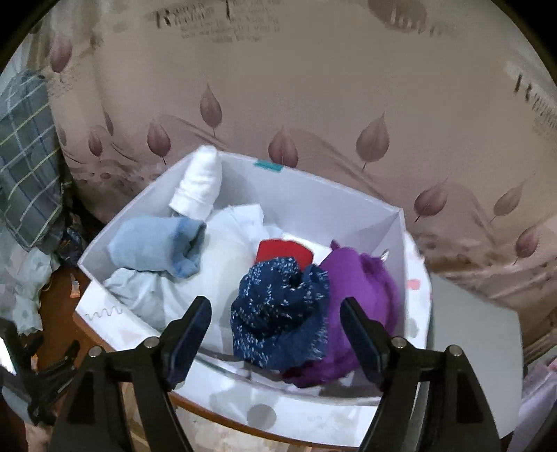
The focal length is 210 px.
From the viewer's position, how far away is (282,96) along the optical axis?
280 millimetres

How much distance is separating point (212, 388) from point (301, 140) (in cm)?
38.1

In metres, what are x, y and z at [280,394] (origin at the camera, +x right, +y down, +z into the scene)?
(0.006, 0.166, 0.187)

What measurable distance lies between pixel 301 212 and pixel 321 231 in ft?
0.14

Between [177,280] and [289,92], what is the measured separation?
0.984ft

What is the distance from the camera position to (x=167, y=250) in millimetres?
169

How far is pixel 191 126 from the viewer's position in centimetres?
37.4

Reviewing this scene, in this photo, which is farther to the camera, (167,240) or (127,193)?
(127,193)

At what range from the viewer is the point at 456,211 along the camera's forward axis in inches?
11.52

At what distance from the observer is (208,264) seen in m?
0.20

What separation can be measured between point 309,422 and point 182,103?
53.7 centimetres

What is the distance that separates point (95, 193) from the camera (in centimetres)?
56.2

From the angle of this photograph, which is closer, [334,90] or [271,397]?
[271,397]

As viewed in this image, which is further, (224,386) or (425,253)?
(425,253)

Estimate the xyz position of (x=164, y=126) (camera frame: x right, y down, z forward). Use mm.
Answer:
(-240, -248, 372)

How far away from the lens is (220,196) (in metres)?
0.33

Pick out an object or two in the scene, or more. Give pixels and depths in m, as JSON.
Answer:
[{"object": "white box drawer", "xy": [313, 194], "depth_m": 0.268}, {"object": "white roll", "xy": [198, 184], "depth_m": 0.228}, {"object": "leaf-print curtain", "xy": [313, 86], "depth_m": 0.251}, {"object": "light blue roll", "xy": [156, 243], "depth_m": 0.167}, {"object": "navy speckled underwear roll", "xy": [278, 309], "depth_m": 0.119}]

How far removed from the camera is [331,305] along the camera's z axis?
16.5cm
